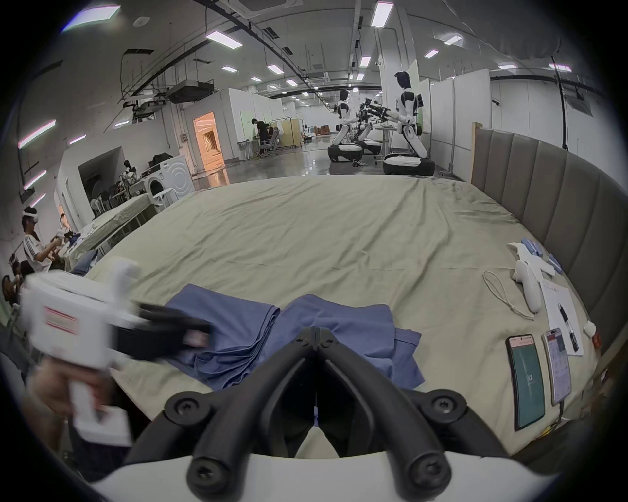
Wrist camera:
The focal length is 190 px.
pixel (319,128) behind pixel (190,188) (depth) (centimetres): 405
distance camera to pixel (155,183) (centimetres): 202
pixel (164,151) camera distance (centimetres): 518
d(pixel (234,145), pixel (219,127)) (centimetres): 105
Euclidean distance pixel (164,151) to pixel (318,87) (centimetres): 681
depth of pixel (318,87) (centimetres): 574
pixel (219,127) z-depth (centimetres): 568
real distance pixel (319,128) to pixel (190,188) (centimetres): 613
